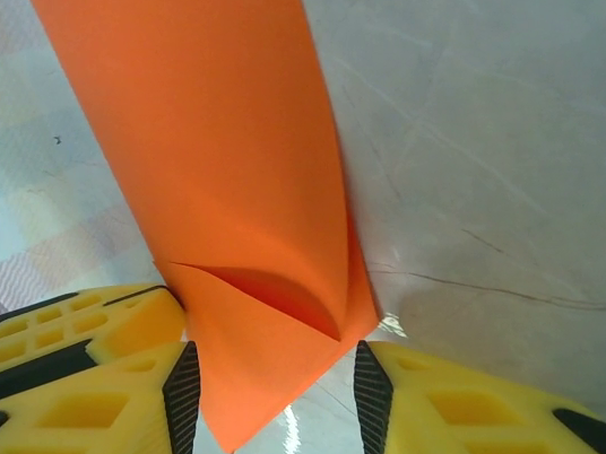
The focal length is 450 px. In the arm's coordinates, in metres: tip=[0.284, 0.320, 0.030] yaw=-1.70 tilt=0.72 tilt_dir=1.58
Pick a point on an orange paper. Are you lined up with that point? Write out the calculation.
Orange paper: at (175, 23)
Where the gripper would land if lowered straight down: (325, 316)
Gap right in the image: about -0.043 m
Gap up in the image: about 0.060 m
Image right, in the arm's axes = (cos(yaw), sin(yaw)) = (cos(-1.70), sin(-1.70)) = (-0.129, -0.992)
Image up, in the arm's axes = (-sin(yaw), cos(yaw)) = (0.992, -0.129)
Move = gap right * image right + gap up * image up = -0.043 * (-0.129, -0.992) + 0.060 * (0.992, -0.129) = (0.065, 0.035) m
Target = tip + move = (0.284, 0.320) + (0.065, 0.035) = (0.349, 0.355) m
Distance to move = sqrt(0.065^2 + 0.035^2) = 0.074 m
Lined up (within 0.02 m)? 0.074 >= 0.02, so no
